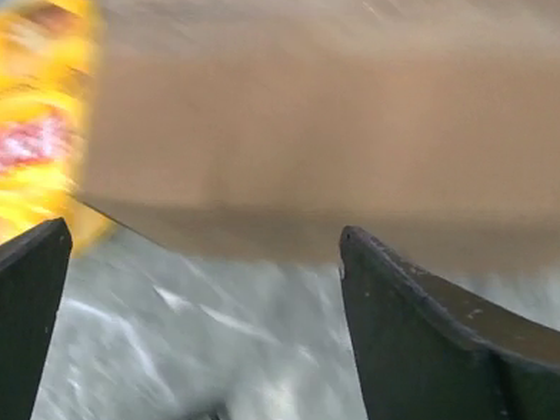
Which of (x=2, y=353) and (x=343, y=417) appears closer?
(x=2, y=353)

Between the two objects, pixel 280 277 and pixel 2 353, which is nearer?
pixel 2 353

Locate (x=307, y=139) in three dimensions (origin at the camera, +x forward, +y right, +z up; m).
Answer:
(0.238, 0.011, 0.030)

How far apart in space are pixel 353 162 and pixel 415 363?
146 millimetres

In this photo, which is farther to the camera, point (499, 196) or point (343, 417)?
point (343, 417)

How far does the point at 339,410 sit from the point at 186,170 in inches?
9.10

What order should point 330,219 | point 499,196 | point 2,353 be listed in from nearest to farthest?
1. point 2,353
2. point 499,196
3. point 330,219

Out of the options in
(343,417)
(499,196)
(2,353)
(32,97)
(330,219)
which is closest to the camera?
(2,353)

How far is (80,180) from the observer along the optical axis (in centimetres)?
24.2

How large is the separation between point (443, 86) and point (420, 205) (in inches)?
2.08

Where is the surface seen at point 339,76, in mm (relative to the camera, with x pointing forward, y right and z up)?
(244, 26, 58)

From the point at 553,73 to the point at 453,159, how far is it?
5.5cm

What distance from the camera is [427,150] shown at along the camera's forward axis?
23.3 cm

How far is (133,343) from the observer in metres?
0.416

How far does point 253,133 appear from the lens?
0.790 ft

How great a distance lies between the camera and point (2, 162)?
0.428 meters

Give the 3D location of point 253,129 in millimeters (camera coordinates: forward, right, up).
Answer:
(241, -12, 35)

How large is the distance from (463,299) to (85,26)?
44.8cm

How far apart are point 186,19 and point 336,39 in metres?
0.071

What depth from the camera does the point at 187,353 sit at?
0.411 metres

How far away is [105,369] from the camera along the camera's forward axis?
1.357 ft

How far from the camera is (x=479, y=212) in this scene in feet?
0.739

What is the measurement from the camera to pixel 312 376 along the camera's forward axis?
400 mm
